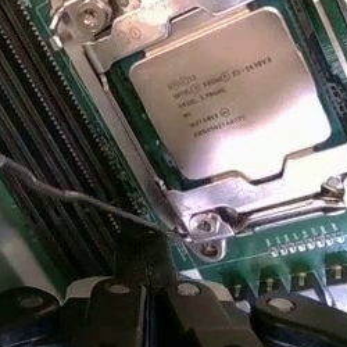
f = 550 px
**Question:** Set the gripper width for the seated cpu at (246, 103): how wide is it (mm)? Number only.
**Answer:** 44

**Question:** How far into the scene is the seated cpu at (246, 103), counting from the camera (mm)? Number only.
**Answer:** 141

